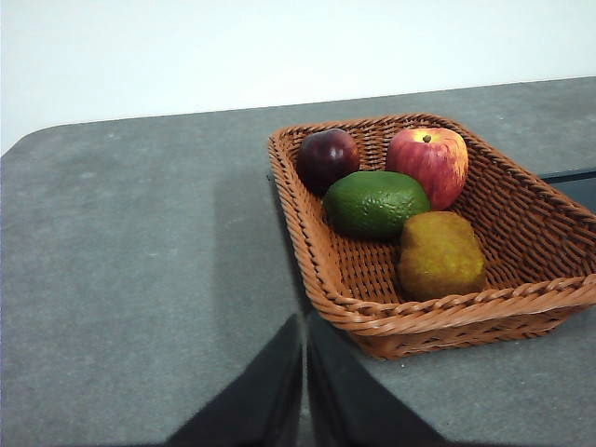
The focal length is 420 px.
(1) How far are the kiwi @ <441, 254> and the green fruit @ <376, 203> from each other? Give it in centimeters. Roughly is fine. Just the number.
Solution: 7
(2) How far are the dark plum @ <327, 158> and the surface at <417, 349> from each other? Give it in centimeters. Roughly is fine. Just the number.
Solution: 19
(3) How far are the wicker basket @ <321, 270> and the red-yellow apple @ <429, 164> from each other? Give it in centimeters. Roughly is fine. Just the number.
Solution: 16
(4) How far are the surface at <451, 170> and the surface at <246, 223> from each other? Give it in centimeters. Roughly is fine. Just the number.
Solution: 19
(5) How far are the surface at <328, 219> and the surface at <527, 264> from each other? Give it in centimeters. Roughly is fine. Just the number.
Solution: 15
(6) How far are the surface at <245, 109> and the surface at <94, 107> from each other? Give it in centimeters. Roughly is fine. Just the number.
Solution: 23
